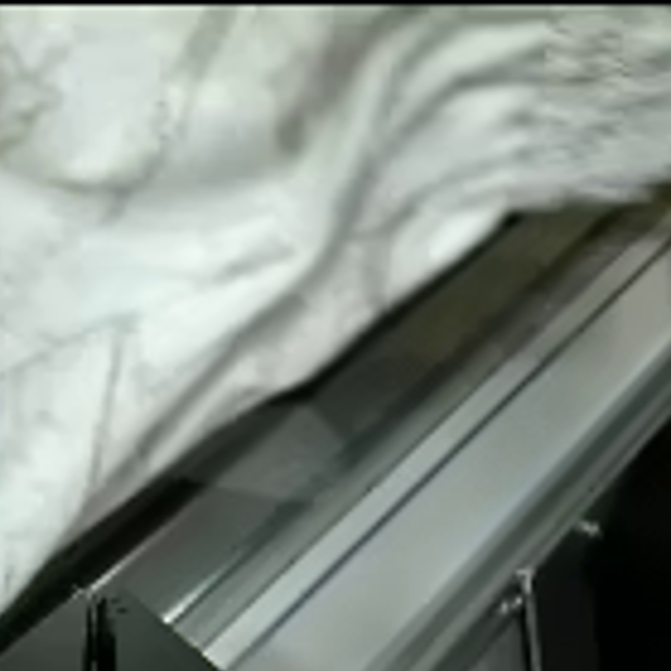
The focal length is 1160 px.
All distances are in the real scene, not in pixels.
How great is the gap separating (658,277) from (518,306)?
0.300 feet

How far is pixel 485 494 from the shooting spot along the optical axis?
41.3cm

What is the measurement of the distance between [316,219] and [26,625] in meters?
0.131

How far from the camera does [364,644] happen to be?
0.376m

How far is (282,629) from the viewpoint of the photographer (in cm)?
34.6

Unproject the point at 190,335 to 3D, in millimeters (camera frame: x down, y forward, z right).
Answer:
(0, 295, -37)

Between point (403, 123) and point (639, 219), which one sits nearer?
point (403, 123)

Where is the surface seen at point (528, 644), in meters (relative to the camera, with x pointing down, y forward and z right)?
(0.115, 0.427, 0.072)

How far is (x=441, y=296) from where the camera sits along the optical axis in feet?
1.265

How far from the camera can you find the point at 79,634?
0.456 ft

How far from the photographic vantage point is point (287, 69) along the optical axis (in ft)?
1.000

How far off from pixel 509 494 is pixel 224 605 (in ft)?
0.442

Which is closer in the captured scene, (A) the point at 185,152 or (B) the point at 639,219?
(A) the point at 185,152

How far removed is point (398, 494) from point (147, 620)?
0.237 metres

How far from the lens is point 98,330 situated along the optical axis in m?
0.280

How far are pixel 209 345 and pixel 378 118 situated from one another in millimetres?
82

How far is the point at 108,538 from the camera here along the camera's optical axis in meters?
0.304

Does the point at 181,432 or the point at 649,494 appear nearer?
the point at 181,432

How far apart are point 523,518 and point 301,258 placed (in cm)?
16.2

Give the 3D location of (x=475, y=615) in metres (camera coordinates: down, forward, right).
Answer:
(0.096, 0.396, 0.048)

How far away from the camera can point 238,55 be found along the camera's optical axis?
291mm
